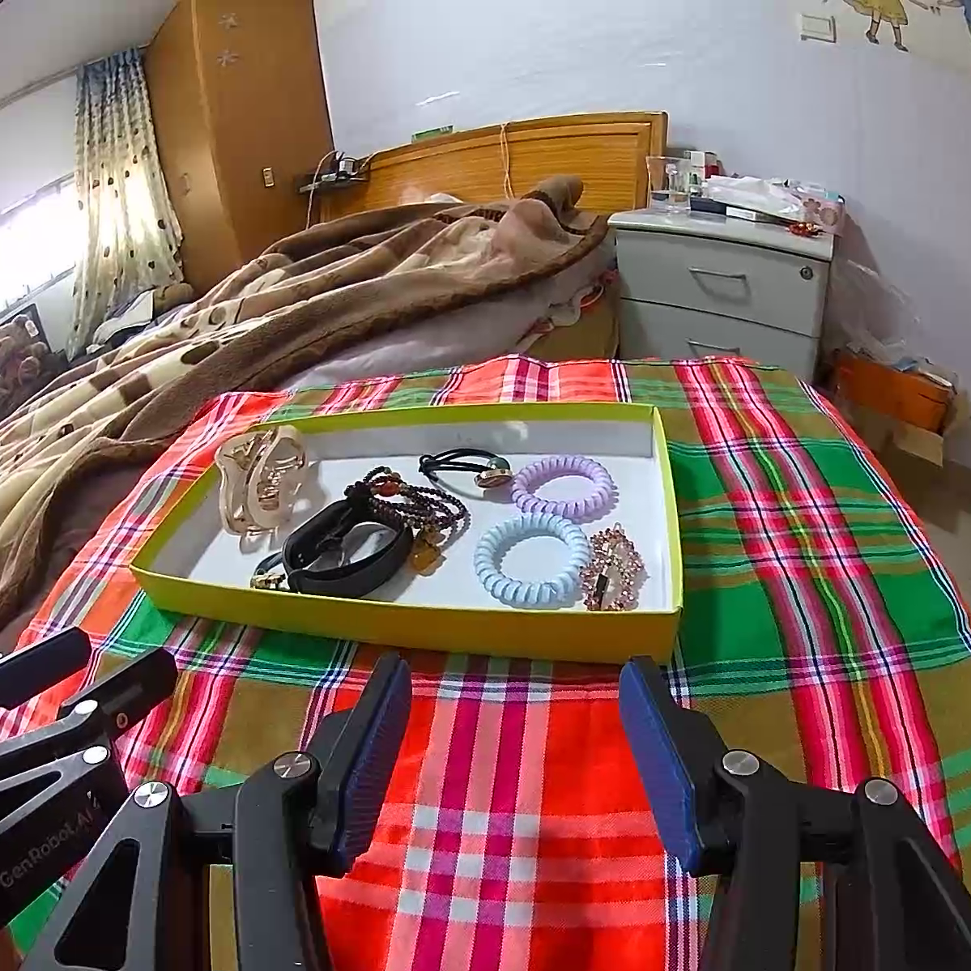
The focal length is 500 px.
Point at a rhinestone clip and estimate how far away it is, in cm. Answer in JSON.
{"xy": [613, 568], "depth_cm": 21.9}
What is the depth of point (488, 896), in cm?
12.8
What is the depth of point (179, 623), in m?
0.228
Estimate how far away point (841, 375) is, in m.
0.833
